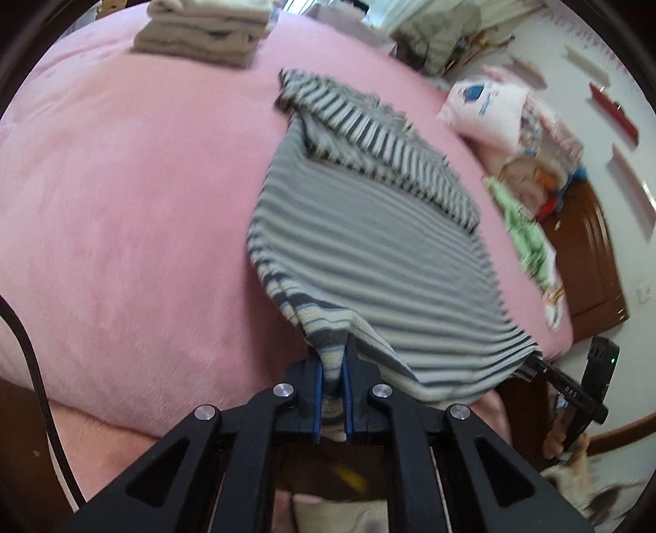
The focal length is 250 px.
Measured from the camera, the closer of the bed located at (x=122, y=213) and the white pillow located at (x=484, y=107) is the bed.
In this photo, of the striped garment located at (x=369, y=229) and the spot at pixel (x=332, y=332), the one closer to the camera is the spot at pixel (x=332, y=332).
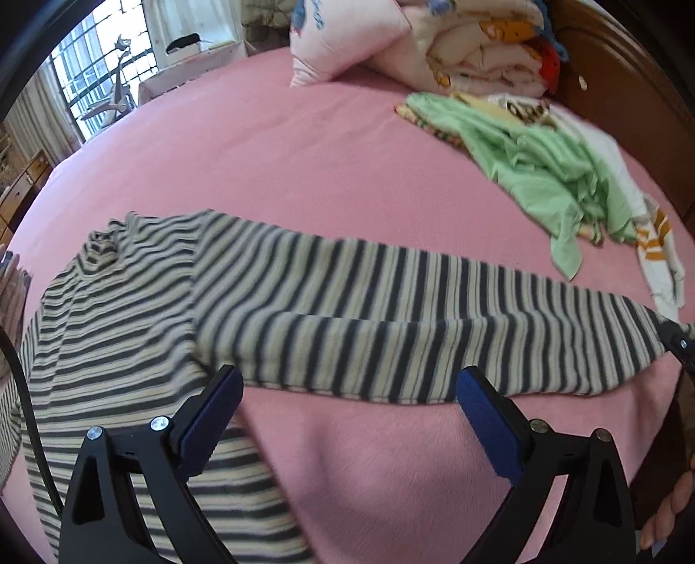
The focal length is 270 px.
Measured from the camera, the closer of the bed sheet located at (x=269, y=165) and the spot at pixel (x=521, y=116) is the bed sheet located at (x=269, y=165).
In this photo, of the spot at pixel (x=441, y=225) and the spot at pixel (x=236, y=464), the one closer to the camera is the spot at pixel (x=236, y=464).
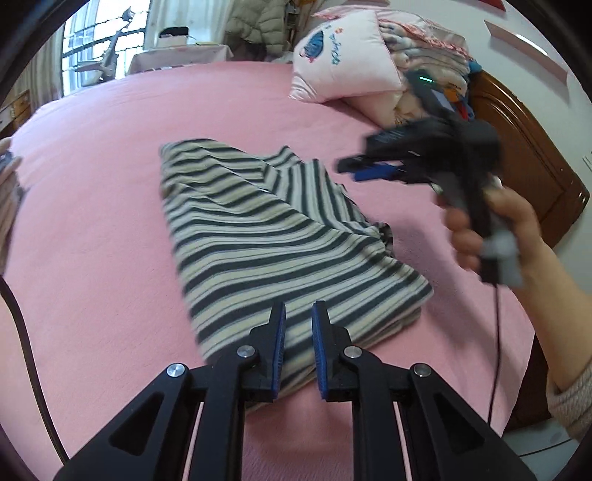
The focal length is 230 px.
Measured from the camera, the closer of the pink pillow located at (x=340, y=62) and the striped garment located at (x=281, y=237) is the striped garment.
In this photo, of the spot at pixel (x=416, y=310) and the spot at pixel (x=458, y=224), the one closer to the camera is the spot at pixel (x=458, y=224).
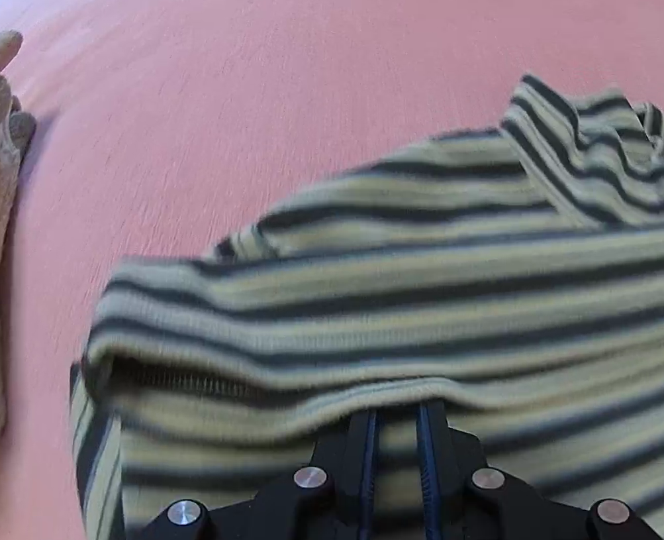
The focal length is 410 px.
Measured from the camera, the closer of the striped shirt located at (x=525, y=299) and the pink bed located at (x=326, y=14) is the striped shirt.
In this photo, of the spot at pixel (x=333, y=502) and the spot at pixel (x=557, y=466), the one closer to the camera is the spot at pixel (x=333, y=502).
